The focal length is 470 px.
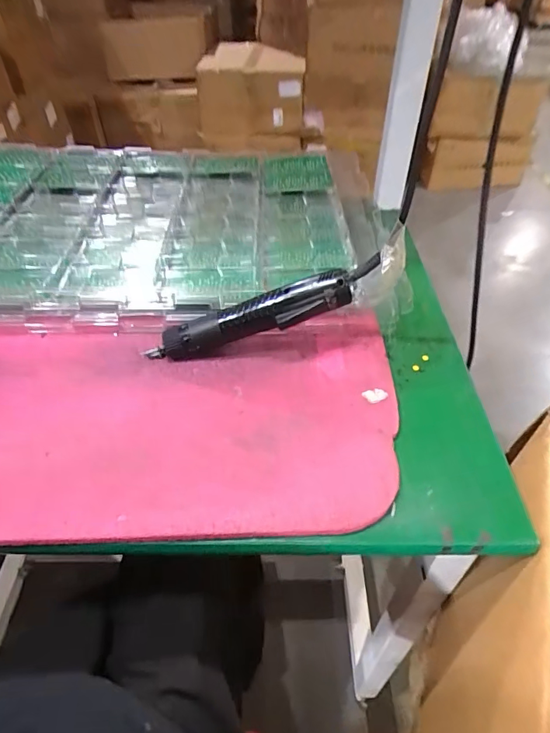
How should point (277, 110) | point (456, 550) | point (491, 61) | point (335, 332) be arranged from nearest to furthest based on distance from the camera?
point (456, 550), point (335, 332), point (491, 61), point (277, 110)

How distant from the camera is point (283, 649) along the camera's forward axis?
1014 millimetres

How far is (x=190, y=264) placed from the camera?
0.59m

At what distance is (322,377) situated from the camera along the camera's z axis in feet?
1.57

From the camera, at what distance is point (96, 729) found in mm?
397

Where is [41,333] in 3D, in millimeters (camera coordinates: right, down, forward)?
(-259, -37, 521)

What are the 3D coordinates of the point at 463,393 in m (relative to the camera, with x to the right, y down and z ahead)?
(0.188, 0.027, 0.468)

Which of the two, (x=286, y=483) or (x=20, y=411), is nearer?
(x=286, y=483)

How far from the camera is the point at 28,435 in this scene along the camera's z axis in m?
0.43

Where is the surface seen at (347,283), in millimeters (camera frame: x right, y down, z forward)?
(71, -80, 456)

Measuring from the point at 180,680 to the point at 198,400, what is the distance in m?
0.25

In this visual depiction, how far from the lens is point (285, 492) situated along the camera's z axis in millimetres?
385

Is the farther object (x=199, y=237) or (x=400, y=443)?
(x=199, y=237)

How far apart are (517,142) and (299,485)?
2.67 m

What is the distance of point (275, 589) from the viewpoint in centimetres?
109.2

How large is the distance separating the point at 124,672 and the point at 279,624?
2.299 ft

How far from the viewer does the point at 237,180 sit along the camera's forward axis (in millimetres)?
793

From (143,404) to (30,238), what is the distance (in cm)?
33.9

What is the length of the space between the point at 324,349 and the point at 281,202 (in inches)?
12.75

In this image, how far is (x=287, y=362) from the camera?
49.3cm

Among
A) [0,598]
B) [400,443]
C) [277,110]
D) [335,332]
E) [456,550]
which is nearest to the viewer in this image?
[456,550]

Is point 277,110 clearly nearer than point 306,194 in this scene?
No

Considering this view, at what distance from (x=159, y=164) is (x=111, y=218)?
0.589 ft
